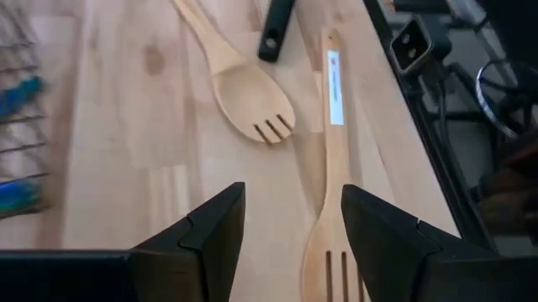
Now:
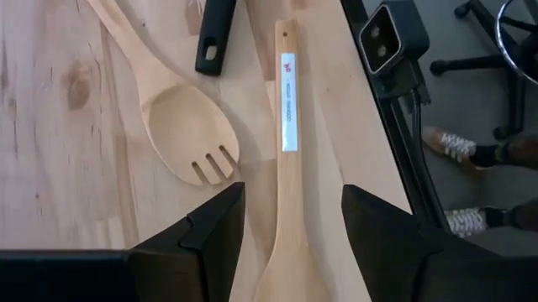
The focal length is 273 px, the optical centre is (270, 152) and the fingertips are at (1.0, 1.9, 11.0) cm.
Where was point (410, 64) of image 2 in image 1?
[436, 62]
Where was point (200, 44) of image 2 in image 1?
[263, 35]
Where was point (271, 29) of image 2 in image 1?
[318, 34]
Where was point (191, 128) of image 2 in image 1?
[254, 98]
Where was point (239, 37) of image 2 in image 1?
[291, 37]
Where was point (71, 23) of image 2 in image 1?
[153, 9]
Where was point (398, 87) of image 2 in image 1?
[424, 83]
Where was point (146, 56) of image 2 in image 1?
[217, 39]
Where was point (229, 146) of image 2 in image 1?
[286, 115]
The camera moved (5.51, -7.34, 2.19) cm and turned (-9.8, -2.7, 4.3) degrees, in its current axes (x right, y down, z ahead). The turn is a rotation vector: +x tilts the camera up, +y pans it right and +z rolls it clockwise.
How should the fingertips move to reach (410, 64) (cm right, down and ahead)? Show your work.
Match in image 1: (436, 62)
Lens distortion: small
Without the rotation = (436, 62) rotated by (9.8, 2.7, -4.3) degrees = (459, -12)
Disparity in y = -12 - 64 = -76 px
Pixels from centre = -12 - 152 = -164 px
Depth = (focal length × move down - pixels from centre × move ahead) / disparity = (273 × (-7.34) - (-164) × 2.19) / (-76) = (-2003.82 - (-359.16)) / (-76) = -1644.66 / (-76) = 21.6 cm
Right of the camera ≈ 11.2 cm
Down from the camera ≈ -7.1 cm
From the fingertips = (right, down, depth) - fingertips = (11.2, -7.1, 21.6) - (1.0, 1.9, 11.0) = (10.2, -9.0, 10.6) cm
Between the fingers? no
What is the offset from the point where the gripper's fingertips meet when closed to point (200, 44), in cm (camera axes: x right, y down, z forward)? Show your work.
Match in image 1: (263, 35)
Lens distortion: small
Without the rotation = (263, 35) rotated by (9.8, 2.7, -4.3) degrees = (264, -25)
Disparity in y = -25 - 44 = -69 px
Pixels from centre = -25 - 152 = -177 px
Depth = (focal length × move down - pixels from centre × move ahead) / disparity = (273 × (-7.34) - (-177) × 2.19) / (-69) = (-2003.82 - (-387.63)) / (-69) = -1616.19 / (-69) = 23.4 cm
Right of the camera ≈ -6.1 cm
Down from the camera ≈ -9.4 cm
From the fingertips = (right, down, depth) - fingertips = (-6.1, -9.4, 23.4) - (1.0, 1.9, 11.0) = (-7.1, -11.3, 12.4) cm
Between the fingers? no
